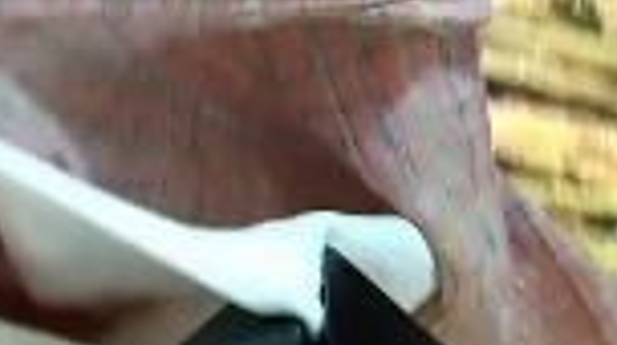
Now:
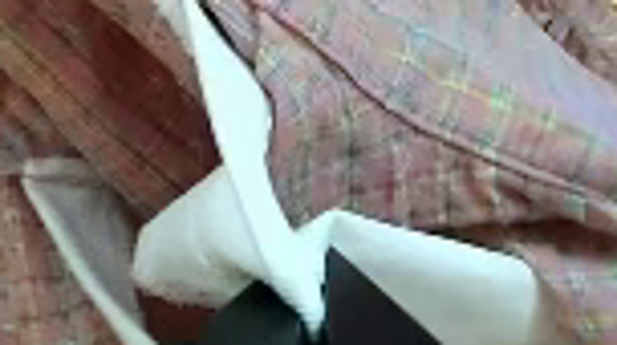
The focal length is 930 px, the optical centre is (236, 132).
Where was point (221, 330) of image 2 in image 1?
on the gripper
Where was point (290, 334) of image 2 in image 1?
on the gripper
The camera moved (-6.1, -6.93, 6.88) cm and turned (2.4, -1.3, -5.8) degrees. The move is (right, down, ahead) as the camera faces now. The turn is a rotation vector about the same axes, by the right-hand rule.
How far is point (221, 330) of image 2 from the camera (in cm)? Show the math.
Same point in image 1: it moves with the camera, so can't triangulate
Depth: about 12.7 cm
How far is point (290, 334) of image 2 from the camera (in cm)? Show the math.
Same point in image 1: it moves with the camera, so can't triangulate
Depth: about 12.8 cm
